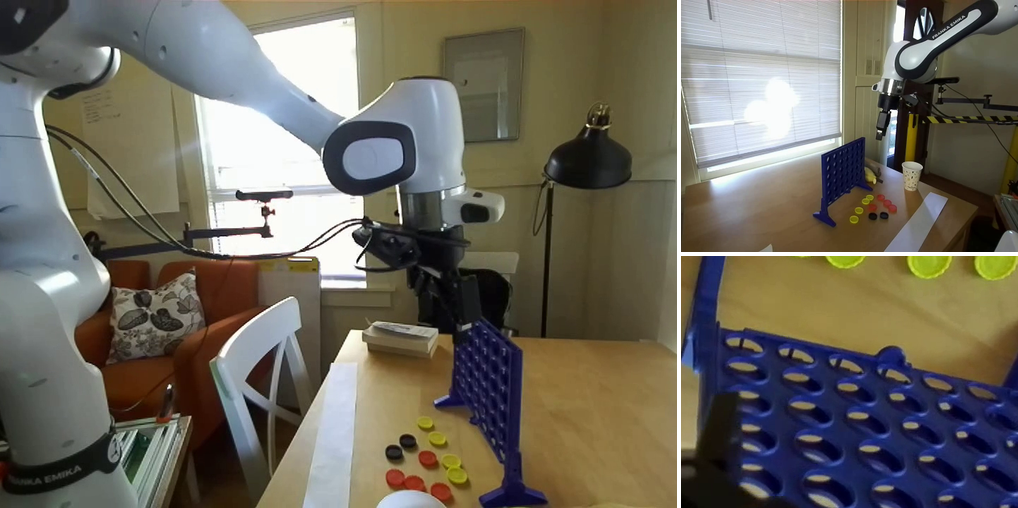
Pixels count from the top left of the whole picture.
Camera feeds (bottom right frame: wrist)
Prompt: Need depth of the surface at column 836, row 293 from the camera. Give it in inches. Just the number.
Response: 17.3

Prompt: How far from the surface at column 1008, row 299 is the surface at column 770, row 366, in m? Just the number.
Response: 0.208

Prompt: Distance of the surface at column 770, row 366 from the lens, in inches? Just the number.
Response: 14.3

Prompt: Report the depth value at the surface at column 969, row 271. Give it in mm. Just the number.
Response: 448

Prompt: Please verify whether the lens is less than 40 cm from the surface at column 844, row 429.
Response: Yes

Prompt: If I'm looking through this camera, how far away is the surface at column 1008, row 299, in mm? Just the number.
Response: 468

